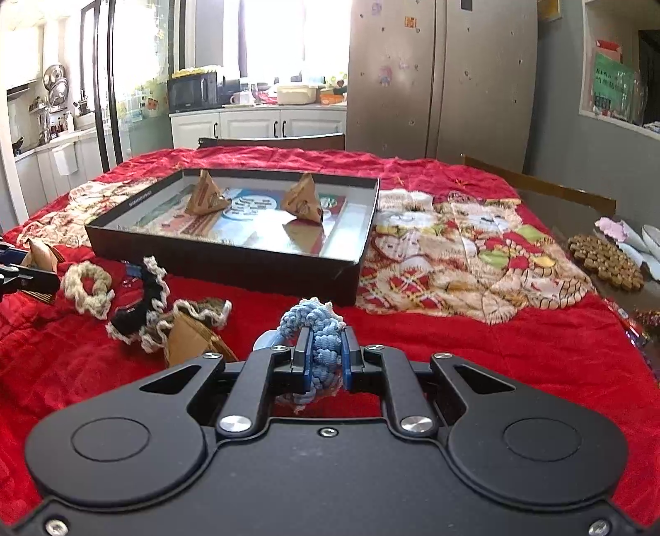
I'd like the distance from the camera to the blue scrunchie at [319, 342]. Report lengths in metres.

0.13 meters

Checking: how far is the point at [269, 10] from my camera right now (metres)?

1.75 meters

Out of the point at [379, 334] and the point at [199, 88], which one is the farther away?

the point at [199, 88]

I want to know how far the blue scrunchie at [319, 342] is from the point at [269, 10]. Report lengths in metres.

2.65 meters

